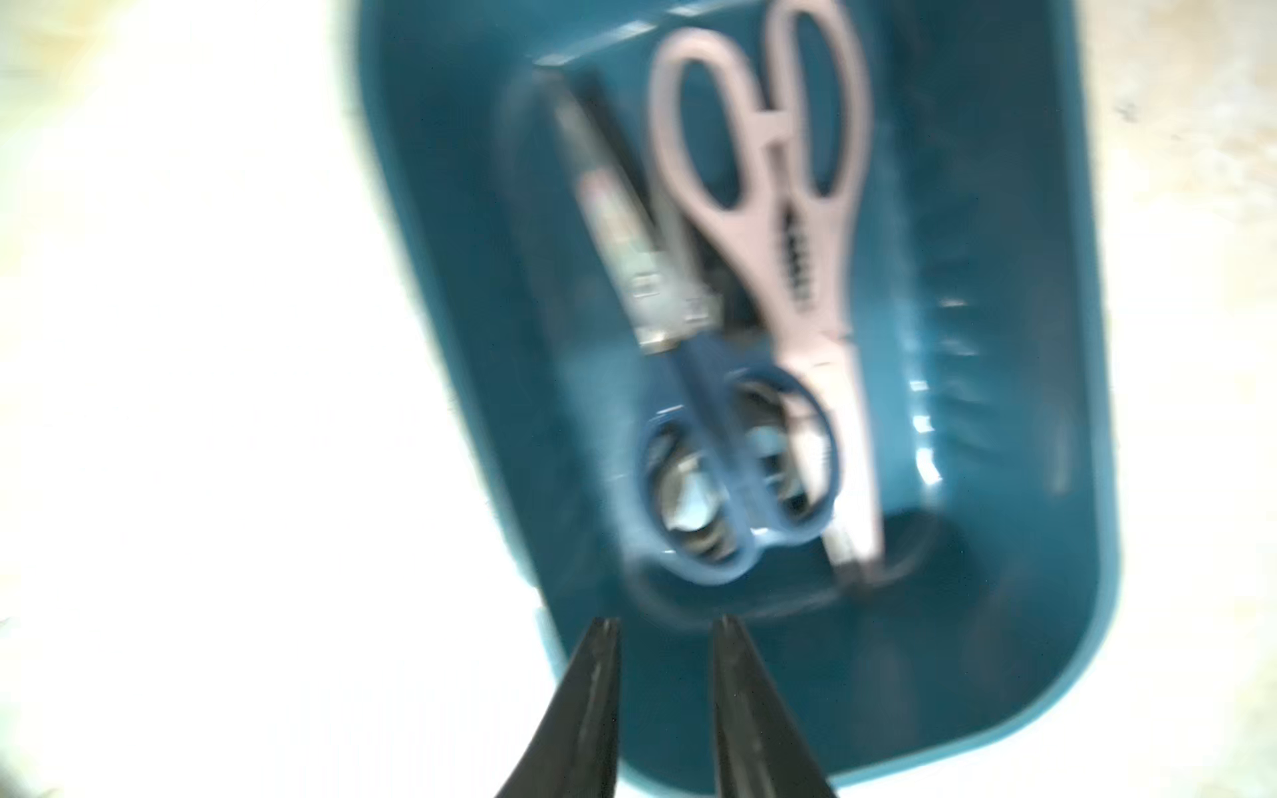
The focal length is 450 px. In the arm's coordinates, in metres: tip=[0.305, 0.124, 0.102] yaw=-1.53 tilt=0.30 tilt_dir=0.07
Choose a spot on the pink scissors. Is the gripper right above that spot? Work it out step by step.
Pink scissors: at (779, 277)
Where the gripper would land: (656, 505)
Gap right in the picture ~ 0.041 m
Gap up in the picture ~ 0.076 m
Picture right, in the arm's axes = (cos(yaw), sin(yaw)) = (cos(-1.53), sin(-1.53)) = (0.041, -0.999)
Picture up, in the arm's axes = (-sin(yaw), cos(yaw)) = (0.999, 0.041)
Move = gap right * picture right + gap up * picture up = 0.041 * (0.041, -0.999) + 0.076 * (0.999, 0.041) = (0.078, -0.038) m
Target = tip + move = (0.305, 0.124) + (0.078, -0.038) = (0.383, 0.086) m
Length of the move = sqrt(0.078**2 + (-0.038)**2) = 0.087 m
Lined up (within 0.02 m)? 0.087 >= 0.02, so no
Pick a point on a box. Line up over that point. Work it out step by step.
Box: at (1035, 483)
Where the gripper would land: (656, 505)
Gap right in the picture ~ 0.120 m
Gap up in the picture ~ 0.016 m
Picture right, in the arm's axes = (cos(yaw), sin(yaw)) = (cos(-1.53), sin(-1.53)) = (0.041, -0.999)
Picture up, in the arm's axes = (-sin(yaw), cos(yaw)) = (0.999, 0.041)
Move = gap right * picture right + gap up * picture up = 0.120 * (0.041, -0.999) + 0.016 * (0.999, 0.041) = (0.021, -0.119) m
Target = tip + move = (0.305, 0.124) + (0.021, -0.119) = (0.326, 0.005) m
Length of the move = sqrt(0.021**2 + (-0.119)**2) = 0.121 m
Lined up before the move (within 0.02 m)? 0.121 >= 0.02, so no
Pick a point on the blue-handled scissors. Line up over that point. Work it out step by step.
Blue-handled scissors: at (733, 477)
Where the gripper would land: (656, 505)
Gap right in the picture ~ 0.026 m
Gap up in the picture ~ 0.014 m
Picture right, in the arm's axes = (cos(yaw), sin(yaw)) = (cos(-1.53), sin(-1.53)) = (0.041, -0.999)
Picture up, in the arm's axes = (-sin(yaw), cos(yaw)) = (0.999, 0.041)
Move = gap right * picture right + gap up * picture up = 0.026 * (0.041, -0.999) + 0.014 * (0.999, 0.041) = (0.015, -0.025) m
Target = tip + move = (0.305, 0.124) + (0.015, -0.025) = (0.320, 0.099) m
Length of the move = sqrt(0.015**2 + (-0.025)**2) = 0.029 m
Lined up before the move (within 0.02 m)? 0.029 >= 0.02, so no
